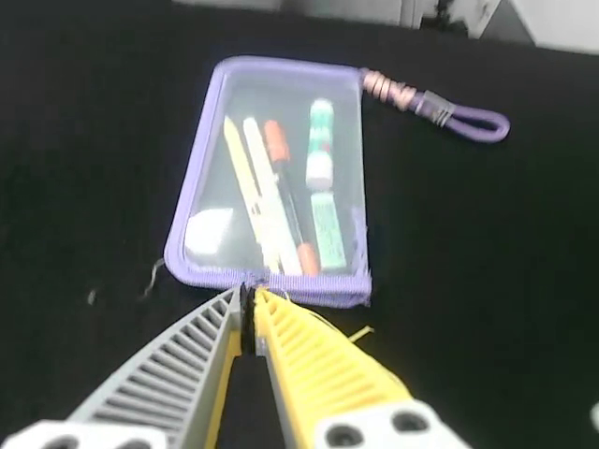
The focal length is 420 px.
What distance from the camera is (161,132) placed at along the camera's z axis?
15.06 inches

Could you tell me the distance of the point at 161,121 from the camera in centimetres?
39.1

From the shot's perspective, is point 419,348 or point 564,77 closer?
point 419,348

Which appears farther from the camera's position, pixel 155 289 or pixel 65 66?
pixel 65 66

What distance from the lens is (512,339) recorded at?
273mm

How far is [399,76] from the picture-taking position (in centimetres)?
45.0

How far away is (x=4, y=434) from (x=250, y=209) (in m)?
0.21

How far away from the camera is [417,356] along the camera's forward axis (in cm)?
26.8

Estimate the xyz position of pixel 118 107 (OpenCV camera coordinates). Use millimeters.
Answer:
(-171, -110, 402)

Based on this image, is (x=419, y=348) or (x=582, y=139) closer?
(x=419, y=348)

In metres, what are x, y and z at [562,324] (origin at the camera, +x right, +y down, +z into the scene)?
(0.172, 0.066, 0.277)

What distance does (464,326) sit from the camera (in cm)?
28.1

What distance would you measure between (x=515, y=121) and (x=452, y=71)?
0.09 m

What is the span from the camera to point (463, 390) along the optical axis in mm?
254

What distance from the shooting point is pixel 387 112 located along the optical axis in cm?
42.0

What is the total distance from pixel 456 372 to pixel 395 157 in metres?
0.20

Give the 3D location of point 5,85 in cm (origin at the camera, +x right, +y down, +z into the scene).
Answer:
(-29.0, -13.6, 41.7)

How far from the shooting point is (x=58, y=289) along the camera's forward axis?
293 mm

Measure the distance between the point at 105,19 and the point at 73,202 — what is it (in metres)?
0.27

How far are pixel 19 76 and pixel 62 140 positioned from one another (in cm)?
11.7
